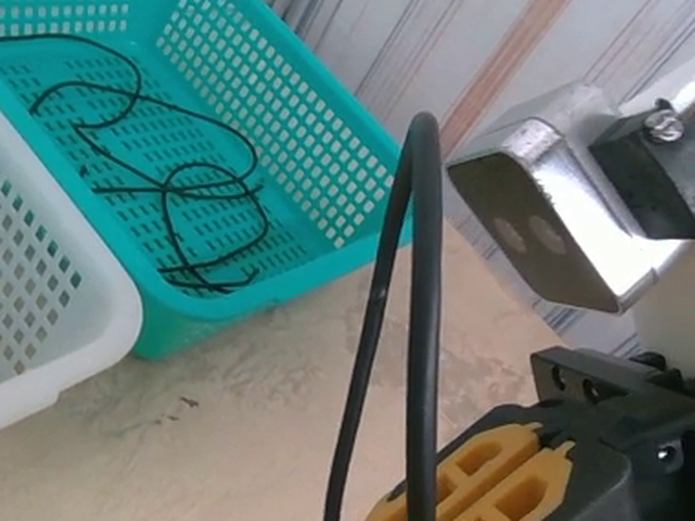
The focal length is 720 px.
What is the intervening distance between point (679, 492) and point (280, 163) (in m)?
0.509

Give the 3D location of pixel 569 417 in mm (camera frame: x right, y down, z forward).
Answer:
(48, 34, 149)

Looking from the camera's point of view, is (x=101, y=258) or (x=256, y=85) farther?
(x=256, y=85)

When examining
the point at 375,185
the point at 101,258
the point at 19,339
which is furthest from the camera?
the point at 375,185

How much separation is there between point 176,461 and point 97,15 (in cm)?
39.0

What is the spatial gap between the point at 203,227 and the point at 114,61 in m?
0.185

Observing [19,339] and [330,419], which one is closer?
[19,339]

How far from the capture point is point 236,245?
0.554 m

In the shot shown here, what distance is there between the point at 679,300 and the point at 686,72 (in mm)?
53

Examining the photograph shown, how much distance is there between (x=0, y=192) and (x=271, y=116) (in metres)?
0.267

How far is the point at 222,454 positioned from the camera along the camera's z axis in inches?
17.12

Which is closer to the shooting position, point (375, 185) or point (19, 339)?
point (19, 339)

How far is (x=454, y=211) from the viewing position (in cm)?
78.2

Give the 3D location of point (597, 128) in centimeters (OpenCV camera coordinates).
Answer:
(4.6, -2.4, 13.0)

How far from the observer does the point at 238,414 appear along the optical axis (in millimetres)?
460

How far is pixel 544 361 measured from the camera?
18.3 centimetres

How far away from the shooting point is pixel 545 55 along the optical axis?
2.254 feet

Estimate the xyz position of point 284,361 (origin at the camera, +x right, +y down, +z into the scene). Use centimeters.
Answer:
(-4.4, 7.1, 50.5)

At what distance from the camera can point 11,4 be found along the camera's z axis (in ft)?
1.839

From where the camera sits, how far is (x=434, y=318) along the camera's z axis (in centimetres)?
7.9

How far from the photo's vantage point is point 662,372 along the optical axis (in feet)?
0.530

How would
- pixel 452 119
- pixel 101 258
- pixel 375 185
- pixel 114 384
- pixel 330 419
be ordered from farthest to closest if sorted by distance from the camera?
pixel 452 119
pixel 375 185
pixel 330 419
pixel 114 384
pixel 101 258

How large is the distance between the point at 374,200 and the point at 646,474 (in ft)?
1.478
